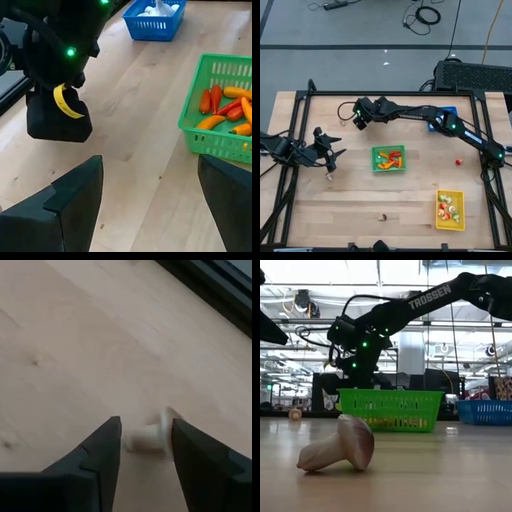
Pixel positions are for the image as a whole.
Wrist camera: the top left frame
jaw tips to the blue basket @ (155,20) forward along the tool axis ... 40.2cm.
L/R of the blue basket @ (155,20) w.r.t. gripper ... Right.
